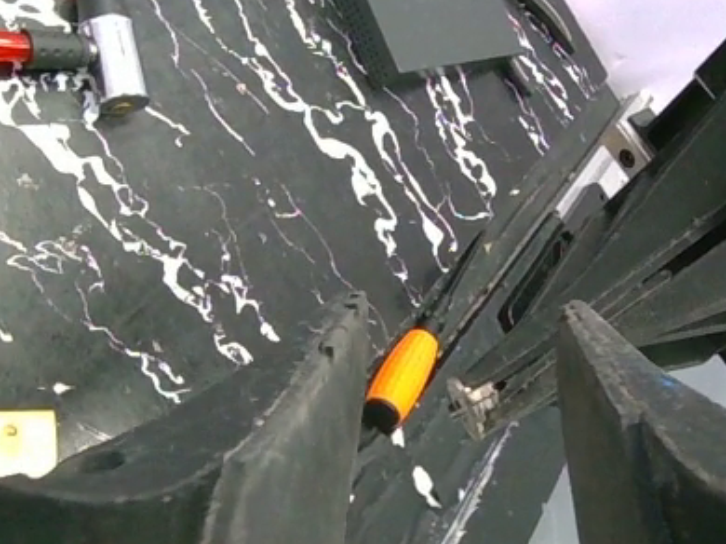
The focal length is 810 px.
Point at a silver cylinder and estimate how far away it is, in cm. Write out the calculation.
Position in the image: (108, 28)
Opposite edges: (103, 16), (126, 112)
Span in the image = sqrt((126 - 103)^2 + (112 - 16)^2) = 99 px
Actual span ≈ 4.4 cm
Depth = focal length * actual span / span in the image = 810 * 4.4 / 99 = 36.0 cm
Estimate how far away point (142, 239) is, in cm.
36.9
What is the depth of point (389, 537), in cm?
42.1
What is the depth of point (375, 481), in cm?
42.7
